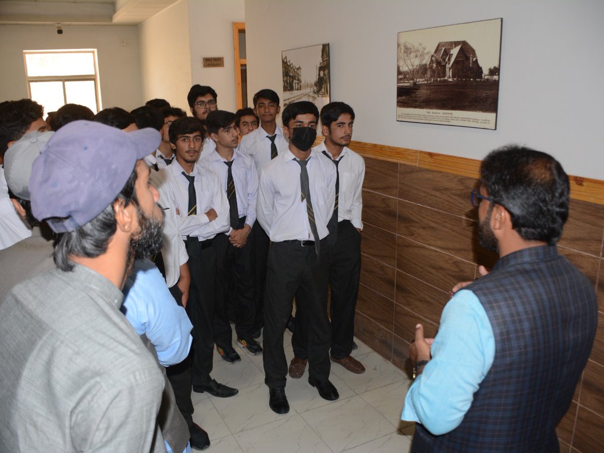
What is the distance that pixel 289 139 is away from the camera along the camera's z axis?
312 centimetres

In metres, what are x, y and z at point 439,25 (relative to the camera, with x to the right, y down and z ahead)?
(0.80, -1.17, 2.81)

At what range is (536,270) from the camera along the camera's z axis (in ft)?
4.38

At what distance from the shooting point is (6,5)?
978cm

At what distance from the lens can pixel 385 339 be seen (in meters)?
3.69

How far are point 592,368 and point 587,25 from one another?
155 cm

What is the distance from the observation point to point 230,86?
8.23 m

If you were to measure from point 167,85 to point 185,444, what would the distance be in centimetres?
928

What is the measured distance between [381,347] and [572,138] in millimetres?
2124

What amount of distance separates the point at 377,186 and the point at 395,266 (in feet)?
1.96

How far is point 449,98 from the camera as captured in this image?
2799 mm

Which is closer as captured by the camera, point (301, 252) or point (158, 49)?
point (301, 252)

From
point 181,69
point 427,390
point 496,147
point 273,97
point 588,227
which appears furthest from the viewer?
point 181,69

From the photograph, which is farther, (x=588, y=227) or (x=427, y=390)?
(x=588, y=227)

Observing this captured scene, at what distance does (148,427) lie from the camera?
90 centimetres

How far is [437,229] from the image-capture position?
10.0ft

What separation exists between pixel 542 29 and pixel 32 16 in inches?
438

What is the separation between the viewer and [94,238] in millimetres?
1002

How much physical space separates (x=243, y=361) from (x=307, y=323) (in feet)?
2.10

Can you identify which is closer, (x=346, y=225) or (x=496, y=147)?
(x=496, y=147)

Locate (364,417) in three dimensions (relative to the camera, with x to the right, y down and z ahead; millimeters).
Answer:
(391, 1198, 3014)

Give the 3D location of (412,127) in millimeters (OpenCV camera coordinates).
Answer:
(723, -648, 3151)

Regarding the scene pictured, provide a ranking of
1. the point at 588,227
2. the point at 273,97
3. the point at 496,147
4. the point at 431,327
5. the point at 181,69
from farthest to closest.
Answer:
the point at 181,69 → the point at 273,97 → the point at 431,327 → the point at 496,147 → the point at 588,227
